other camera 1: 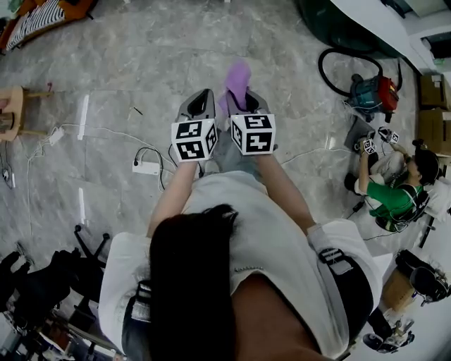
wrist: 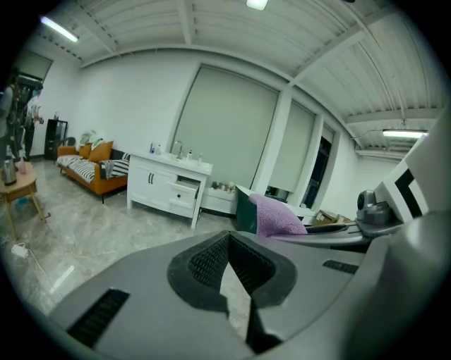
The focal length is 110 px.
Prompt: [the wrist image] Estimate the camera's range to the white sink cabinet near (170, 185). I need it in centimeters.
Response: The range from the camera to the white sink cabinet near (170, 185) is 93 centimeters.

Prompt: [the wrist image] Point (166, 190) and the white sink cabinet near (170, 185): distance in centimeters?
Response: The distance from point (166, 190) to the white sink cabinet near (170, 185) is 28 centimeters.

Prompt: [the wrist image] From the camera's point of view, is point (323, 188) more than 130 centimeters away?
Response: Yep

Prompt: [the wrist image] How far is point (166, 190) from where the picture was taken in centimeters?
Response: Point (166, 190) sits 114 centimeters from the camera.

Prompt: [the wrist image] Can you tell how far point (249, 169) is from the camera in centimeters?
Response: Looking through the camera, point (249, 169) is about 187 centimeters away.

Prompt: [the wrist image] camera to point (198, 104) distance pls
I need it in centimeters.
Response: Measured from the camera, point (198, 104) is 152 centimeters away.

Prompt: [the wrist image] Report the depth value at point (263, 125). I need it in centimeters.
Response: Point (263, 125) has a depth from the camera of 171 centimeters.

